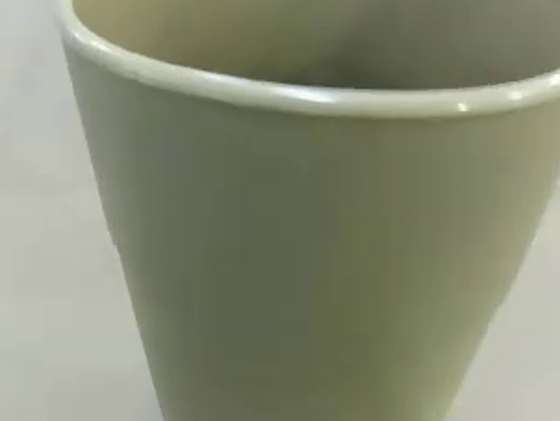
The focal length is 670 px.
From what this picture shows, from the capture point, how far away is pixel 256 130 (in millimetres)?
72

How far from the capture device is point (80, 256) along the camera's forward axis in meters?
0.278

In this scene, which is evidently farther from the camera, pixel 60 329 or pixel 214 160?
pixel 60 329

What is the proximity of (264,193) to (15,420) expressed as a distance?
6.95 inches

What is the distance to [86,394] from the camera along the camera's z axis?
0.222 m

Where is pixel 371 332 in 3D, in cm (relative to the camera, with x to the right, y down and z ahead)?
(1.3, 1.7, 9.4)

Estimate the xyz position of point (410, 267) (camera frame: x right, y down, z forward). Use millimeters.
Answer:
(17, 7, 86)

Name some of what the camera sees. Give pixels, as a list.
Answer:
- upright tan cup (323, 227)

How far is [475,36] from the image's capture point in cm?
12.8

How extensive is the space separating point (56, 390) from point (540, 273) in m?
0.204

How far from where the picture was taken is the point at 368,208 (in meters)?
0.078

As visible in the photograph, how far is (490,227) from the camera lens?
86mm

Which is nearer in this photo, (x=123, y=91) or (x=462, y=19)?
(x=123, y=91)

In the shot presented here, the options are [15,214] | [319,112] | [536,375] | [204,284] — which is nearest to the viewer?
[319,112]

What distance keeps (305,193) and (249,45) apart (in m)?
0.073

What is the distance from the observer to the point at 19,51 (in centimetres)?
44.4

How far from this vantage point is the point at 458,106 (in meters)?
0.071

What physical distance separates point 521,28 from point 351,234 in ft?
0.208
